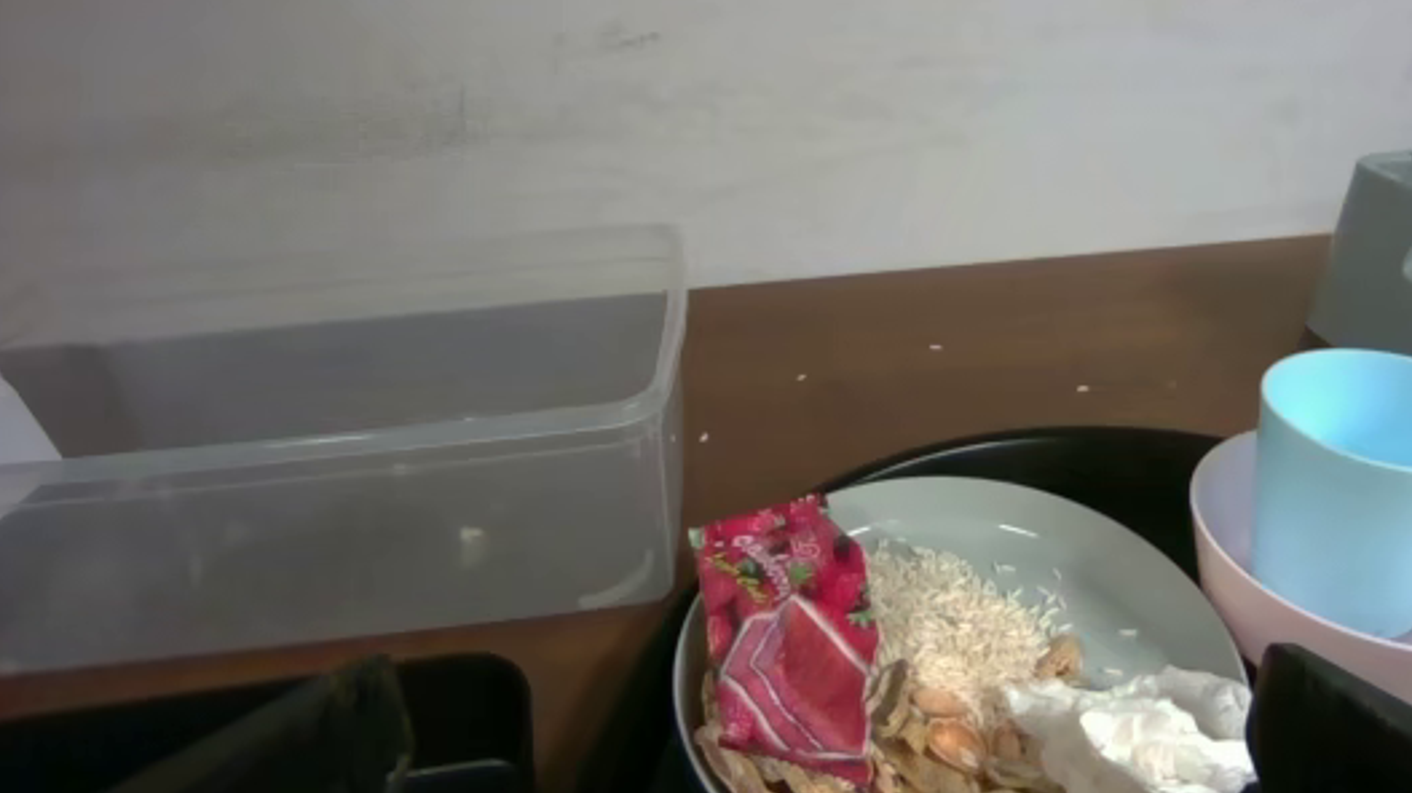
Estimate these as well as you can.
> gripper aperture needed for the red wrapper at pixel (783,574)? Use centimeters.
5.1 cm
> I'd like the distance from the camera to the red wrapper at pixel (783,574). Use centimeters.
28.9 cm
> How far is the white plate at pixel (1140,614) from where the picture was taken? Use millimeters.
321 mm
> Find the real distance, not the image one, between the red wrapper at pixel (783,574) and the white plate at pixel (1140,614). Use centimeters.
13.6 cm
